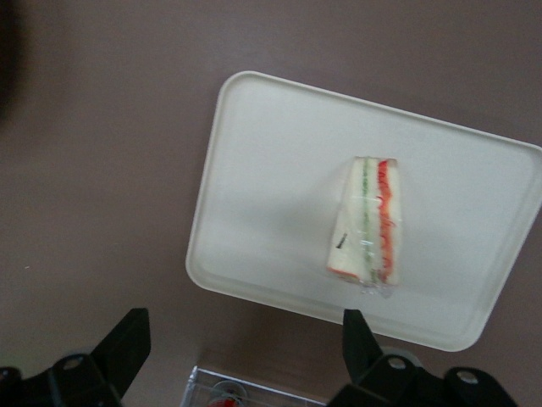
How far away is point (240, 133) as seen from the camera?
377mm

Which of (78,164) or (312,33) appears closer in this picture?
(312,33)

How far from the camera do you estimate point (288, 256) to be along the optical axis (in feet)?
1.34

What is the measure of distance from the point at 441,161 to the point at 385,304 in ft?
0.61

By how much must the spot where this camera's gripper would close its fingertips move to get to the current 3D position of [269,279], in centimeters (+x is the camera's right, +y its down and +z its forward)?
(0.8, 3.8, 25.2)

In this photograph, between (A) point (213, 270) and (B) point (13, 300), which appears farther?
(B) point (13, 300)

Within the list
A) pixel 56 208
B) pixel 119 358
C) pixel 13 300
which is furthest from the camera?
pixel 13 300

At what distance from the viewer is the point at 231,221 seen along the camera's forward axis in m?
0.40

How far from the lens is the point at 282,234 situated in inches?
15.81

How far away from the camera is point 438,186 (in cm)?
37.8

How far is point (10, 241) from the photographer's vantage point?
428mm

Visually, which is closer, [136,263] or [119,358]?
[119,358]

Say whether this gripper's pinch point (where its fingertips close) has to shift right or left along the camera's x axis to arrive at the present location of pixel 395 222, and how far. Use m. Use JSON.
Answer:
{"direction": "right", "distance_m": 0.136}

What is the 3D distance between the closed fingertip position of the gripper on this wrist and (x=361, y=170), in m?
0.24

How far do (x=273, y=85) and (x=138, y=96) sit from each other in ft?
0.51

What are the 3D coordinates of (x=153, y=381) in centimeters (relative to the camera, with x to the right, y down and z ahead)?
(-17.0, 24.6, 46.4)

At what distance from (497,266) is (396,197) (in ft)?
0.57

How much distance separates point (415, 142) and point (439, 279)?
6.77 inches

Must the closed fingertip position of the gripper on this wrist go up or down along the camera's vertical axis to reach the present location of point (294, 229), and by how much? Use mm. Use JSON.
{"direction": "up", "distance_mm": 26}

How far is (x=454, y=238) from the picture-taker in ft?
1.28

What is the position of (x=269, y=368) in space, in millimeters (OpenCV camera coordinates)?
(-5, 219, 447)

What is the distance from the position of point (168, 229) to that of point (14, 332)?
28.0 cm

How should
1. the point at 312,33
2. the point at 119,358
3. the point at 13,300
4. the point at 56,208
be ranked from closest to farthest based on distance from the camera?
the point at 119,358
the point at 312,33
the point at 56,208
the point at 13,300

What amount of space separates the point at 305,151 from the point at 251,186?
0.244ft

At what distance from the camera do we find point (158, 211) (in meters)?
0.41

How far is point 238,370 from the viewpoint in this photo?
45.1 cm

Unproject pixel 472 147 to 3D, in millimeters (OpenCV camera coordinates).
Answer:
(224, -67, 366)
